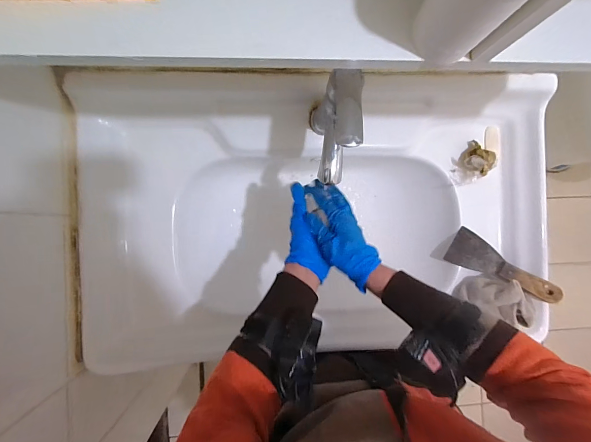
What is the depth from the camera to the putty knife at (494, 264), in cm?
57.0
